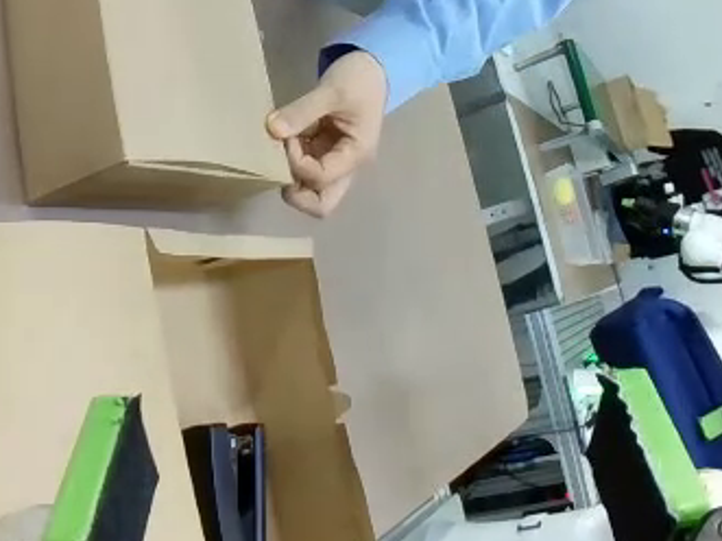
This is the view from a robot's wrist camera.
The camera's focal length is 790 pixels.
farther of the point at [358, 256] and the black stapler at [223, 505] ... The point at [358, 256]
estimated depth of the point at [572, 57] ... 2.1 m
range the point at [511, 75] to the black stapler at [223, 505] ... 1.8 m
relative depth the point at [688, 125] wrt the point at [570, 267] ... 1.1 m
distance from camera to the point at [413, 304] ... 0.9 m
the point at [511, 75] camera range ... 2.1 m
